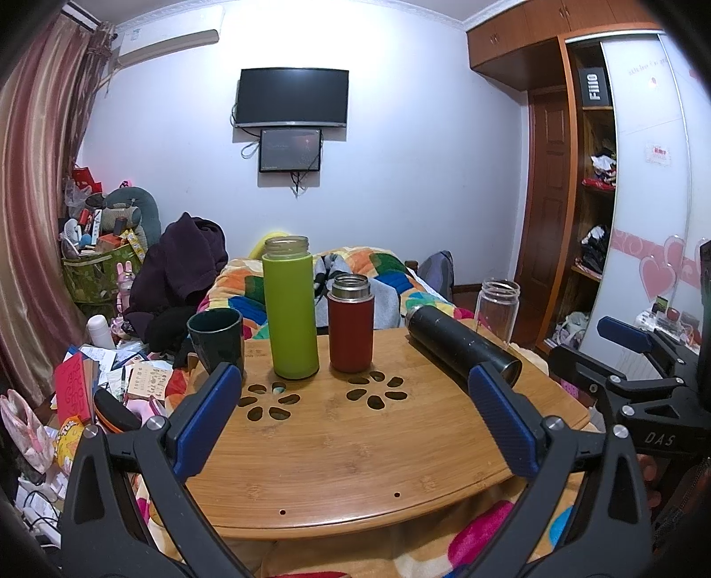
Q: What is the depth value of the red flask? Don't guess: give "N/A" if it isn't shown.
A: about 33.8 centimetres
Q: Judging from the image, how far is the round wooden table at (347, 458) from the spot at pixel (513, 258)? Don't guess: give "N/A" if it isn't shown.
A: about 273.0 centimetres
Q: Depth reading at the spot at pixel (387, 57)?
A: about 149.1 centimetres
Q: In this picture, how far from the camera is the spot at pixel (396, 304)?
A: about 68.5 centimetres
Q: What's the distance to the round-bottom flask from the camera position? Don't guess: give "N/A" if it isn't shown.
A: N/A
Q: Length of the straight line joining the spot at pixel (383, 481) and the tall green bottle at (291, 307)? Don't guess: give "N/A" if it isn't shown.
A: about 21.6 centimetres
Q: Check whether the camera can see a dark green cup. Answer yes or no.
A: yes
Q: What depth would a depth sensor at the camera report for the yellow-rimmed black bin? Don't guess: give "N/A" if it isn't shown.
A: N/A
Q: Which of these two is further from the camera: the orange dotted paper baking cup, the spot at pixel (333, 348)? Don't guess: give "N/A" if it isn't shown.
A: N/A
